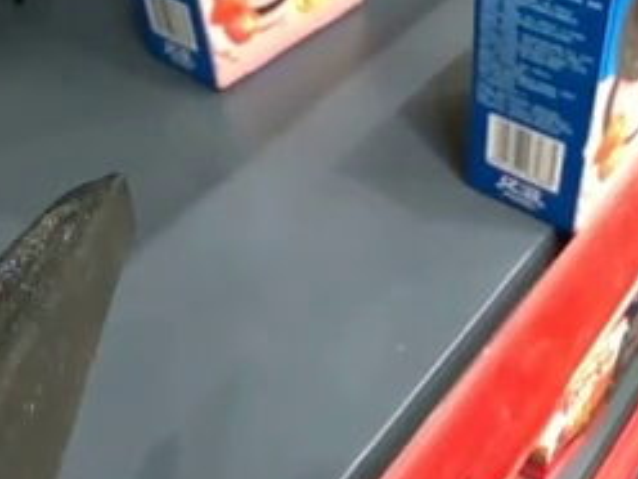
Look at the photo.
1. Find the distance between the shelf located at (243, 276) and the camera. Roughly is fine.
About 29 centimetres.
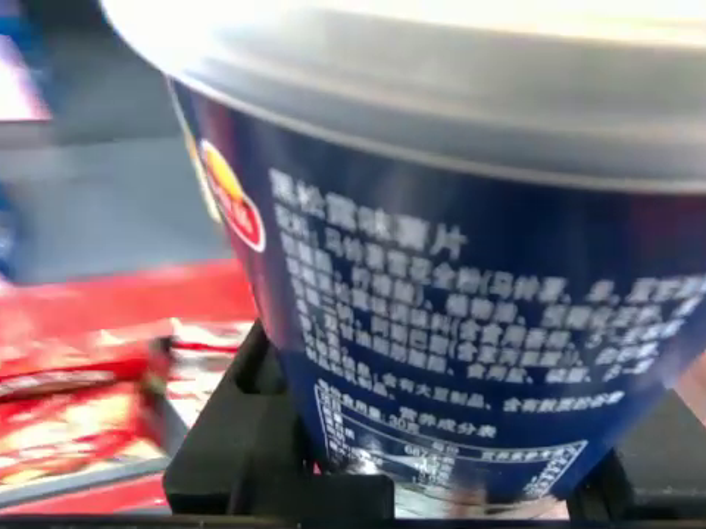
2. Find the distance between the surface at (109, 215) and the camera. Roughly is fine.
About 31 centimetres.
